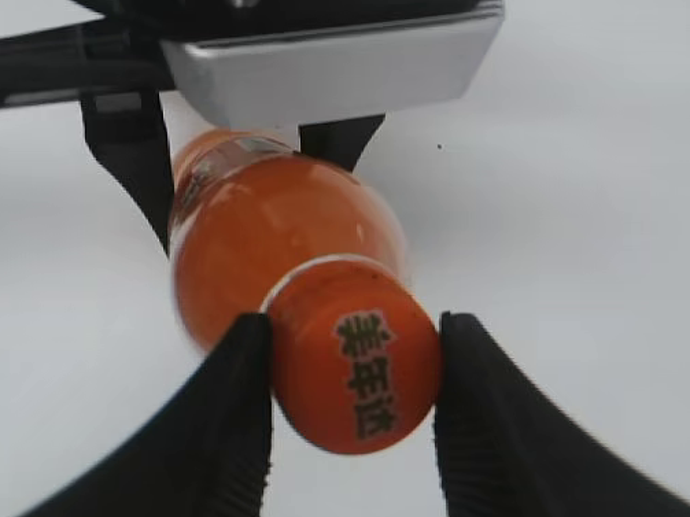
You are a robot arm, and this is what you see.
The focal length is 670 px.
<question>what is distance of the cap near (357, 373) to the camera
Answer in a sentence.</question>
<answer>The cap near (357, 373) lies at roughly 10.9 cm from the camera.</answer>
<question>The surface at (114, 213) is how far from the camera? Answer in a sentence.</question>
<answer>From the lens, the surface at (114, 213) is about 32.6 cm away.</answer>
<question>Checking: how far is the surface at (277, 225) from my camera right now? Answer in a sentence.</question>
<answer>Relative to the camera, the surface at (277, 225) sits at a depth of 14.5 cm.</answer>
<question>How far does the surface at (372, 59) lie from the point of view of this shot? Answer in a sentence.</question>
<answer>The depth of the surface at (372, 59) is 14.2 cm.</answer>
<question>quick q: the surface at (265, 274) under 10 cm from the cam?</question>
<answer>no</answer>
<question>The surface at (202, 476) — depth? Answer in a sentence.</question>
<answer>In this image, the depth of the surface at (202, 476) is roughly 7.5 cm.</answer>
<question>Guess how far the surface at (246, 32) is from the lens. Answer in a sentence.</question>
<answer>The surface at (246, 32) lies at roughly 13.2 cm from the camera.</answer>
